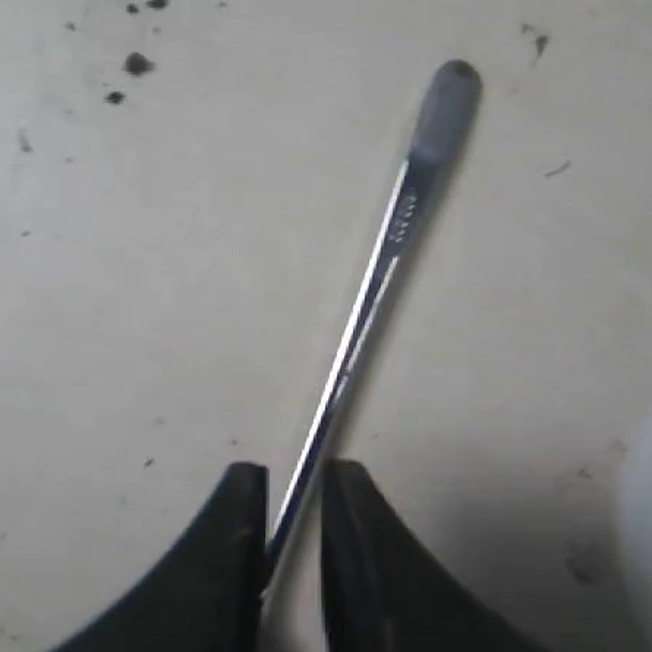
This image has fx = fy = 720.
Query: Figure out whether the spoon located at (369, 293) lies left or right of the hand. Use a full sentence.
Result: Measured against the claw, the spoon located at (369, 293) lies right.
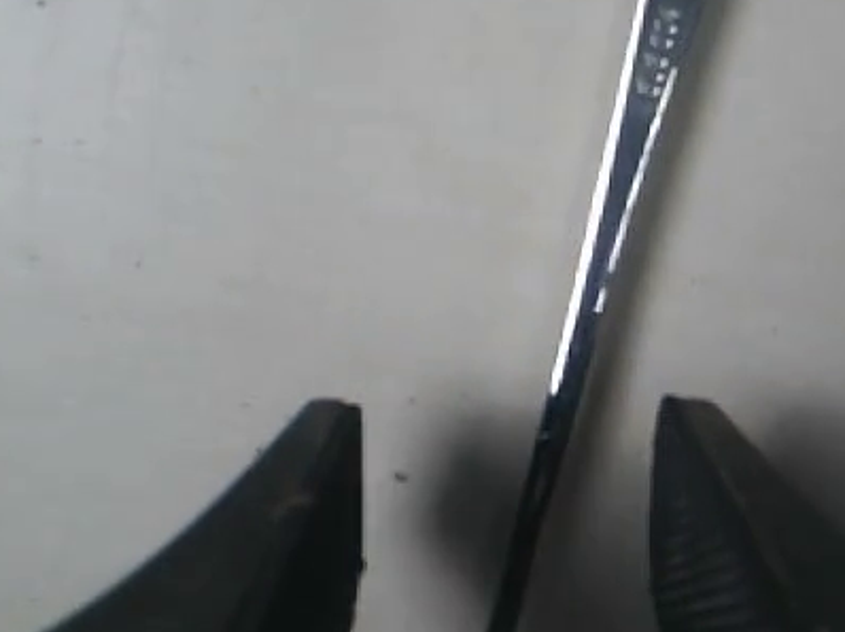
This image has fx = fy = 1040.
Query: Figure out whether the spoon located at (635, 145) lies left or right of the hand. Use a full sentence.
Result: Measured against the claw, the spoon located at (635, 145) lies right.
